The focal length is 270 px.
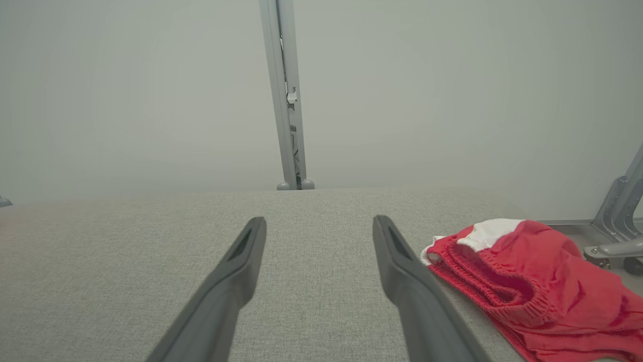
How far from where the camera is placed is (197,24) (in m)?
0.619

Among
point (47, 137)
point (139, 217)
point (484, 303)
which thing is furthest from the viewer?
point (47, 137)

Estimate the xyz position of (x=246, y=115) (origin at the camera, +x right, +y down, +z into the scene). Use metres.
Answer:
(-0.200, -0.172, 0.711)

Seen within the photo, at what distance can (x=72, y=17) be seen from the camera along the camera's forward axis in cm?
60.4

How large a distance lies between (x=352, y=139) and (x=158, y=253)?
552 mm

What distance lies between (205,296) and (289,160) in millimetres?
718

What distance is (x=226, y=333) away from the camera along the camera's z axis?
6.2cm

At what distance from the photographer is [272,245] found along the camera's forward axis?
1.081 feet

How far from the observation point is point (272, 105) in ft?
2.302

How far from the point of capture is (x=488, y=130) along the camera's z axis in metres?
0.724

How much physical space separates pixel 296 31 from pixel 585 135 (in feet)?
2.646

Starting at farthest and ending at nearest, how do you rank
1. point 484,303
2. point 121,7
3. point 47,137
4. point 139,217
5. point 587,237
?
1. point 587,237
2. point 47,137
3. point 121,7
4. point 139,217
5. point 484,303

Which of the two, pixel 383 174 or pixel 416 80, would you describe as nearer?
pixel 416 80

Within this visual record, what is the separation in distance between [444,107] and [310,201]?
1.568ft

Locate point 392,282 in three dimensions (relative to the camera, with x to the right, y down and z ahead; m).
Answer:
(0.022, 0.031, 0.080)

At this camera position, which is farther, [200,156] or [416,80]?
[200,156]

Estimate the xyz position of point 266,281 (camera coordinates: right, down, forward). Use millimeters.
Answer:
(-59, 107, 275)

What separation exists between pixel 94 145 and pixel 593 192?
149.1 cm

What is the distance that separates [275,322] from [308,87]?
1.911 ft

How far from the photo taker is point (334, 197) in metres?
0.454

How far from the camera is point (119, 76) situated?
26.22 inches

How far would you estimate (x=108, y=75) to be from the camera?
2.181 feet

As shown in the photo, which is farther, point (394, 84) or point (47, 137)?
point (47, 137)
